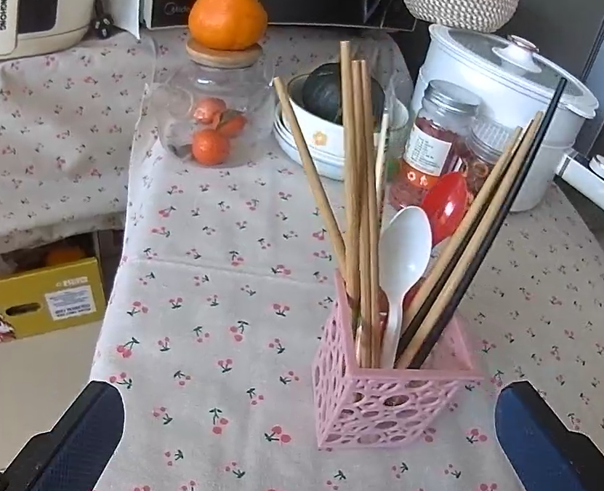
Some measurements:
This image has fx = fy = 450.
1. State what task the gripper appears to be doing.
Reaching toward a utensil holder
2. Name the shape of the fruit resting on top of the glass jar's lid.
Round, slightly flattened
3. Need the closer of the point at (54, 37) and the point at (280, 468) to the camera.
point at (280, 468)
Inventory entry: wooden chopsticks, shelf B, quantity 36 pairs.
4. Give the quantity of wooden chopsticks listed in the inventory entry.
The entry lists 36 pairs of wooden chopsticks.
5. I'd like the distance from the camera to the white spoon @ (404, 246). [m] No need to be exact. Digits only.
0.26
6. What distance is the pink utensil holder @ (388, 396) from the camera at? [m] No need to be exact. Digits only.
0.24
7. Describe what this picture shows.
A gripper faces a pink holder filled with chopsticks and spoons on a cherry-patterned tablecloth, with jars, bowls, fruit and a white pot behind it.
